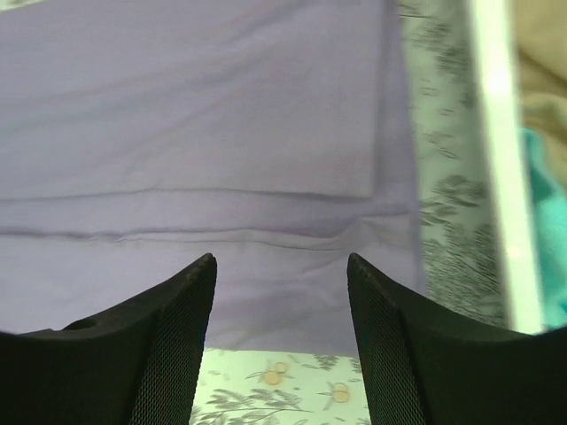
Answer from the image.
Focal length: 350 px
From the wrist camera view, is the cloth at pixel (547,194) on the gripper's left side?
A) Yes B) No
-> B
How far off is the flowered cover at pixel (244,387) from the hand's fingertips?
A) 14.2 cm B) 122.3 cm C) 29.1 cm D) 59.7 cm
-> A
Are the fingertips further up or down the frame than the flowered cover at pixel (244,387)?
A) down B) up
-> B
